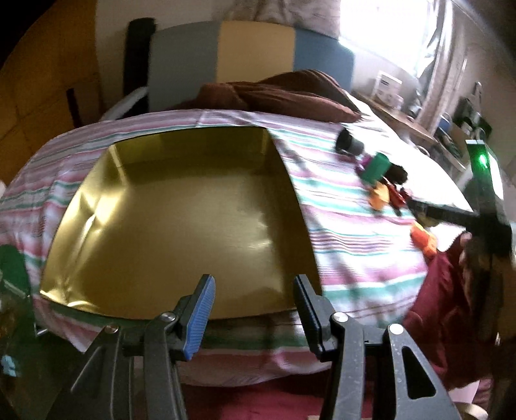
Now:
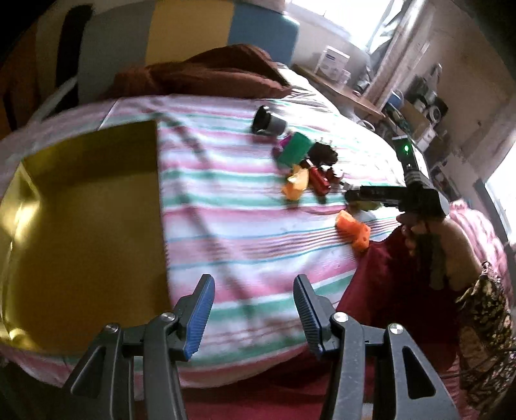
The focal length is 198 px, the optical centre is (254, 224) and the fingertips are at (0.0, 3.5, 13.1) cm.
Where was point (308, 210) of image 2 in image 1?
[389, 219]
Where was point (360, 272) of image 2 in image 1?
[429, 274]
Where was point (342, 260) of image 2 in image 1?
[417, 263]
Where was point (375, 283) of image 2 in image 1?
[440, 285]
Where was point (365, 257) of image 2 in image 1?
[433, 263]
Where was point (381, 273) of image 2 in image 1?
[444, 277]
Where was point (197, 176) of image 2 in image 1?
[303, 182]
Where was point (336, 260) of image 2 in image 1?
[413, 262]
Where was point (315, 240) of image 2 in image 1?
[397, 243]
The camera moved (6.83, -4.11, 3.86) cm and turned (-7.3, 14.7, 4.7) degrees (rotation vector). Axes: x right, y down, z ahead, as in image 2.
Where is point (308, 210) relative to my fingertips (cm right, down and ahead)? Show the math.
Match in image 1: (389, 219)
Lens distortion: too large to triangulate
Depth by eye ≈ 28.1 cm
Right of the camera ≈ 7.9 cm
Down from the camera ≈ -2.0 cm
From the fingertips = (right, down, depth) - fingertips = (7.9, -2.0, 28.1) - (0.0, 3.5, 13.1) = (7.9, -5.5, 15.0) cm
Between the fingers? no
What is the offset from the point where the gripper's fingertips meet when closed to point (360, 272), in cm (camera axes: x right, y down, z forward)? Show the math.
Match in image 1: (429, 274)
Lens distortion: too large to triangulate
Depth by eye ≈ 23.7 cm
Right of the camera ≈ 14.5 cm
Down from the camera ≈ 6.5 cm
From the fingertips = (right, down, depth) - fingertips = (14.5, 6.5, 23.7) - (0.0, 3.5, 13.1) = (14.5, 3.0, 10.6) cm
Between the fingers? no
